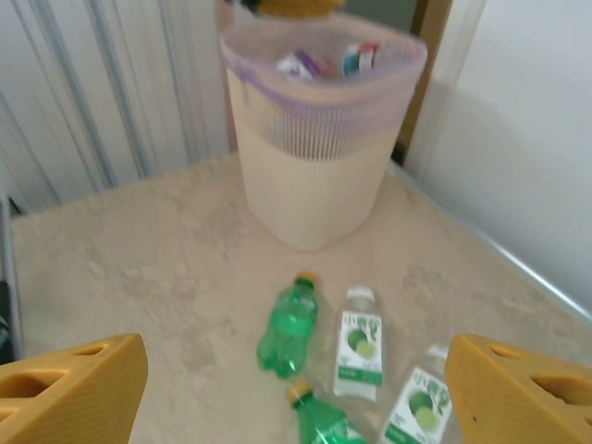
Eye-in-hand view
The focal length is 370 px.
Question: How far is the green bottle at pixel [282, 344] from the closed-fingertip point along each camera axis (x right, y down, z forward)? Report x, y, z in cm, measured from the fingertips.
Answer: (-1.4, 11.8, 35.0)

